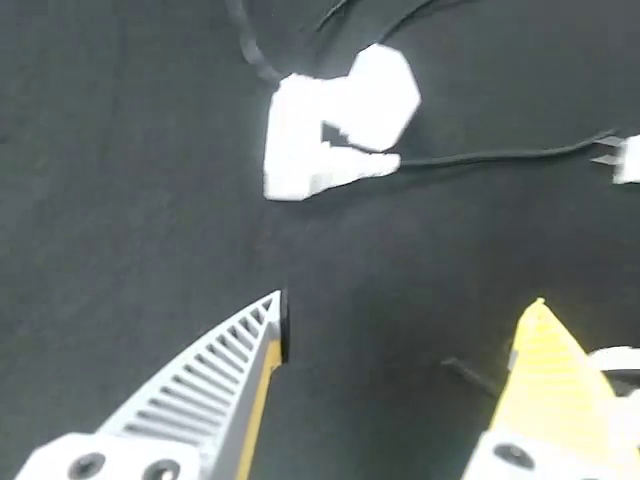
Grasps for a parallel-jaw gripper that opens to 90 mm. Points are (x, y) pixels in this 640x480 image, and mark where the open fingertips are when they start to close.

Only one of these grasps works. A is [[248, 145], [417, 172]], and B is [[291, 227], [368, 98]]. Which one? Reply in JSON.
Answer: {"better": "A", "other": "finger_hits_object"}

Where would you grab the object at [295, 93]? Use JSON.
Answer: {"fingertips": [[254, 115], [425, 141]]}

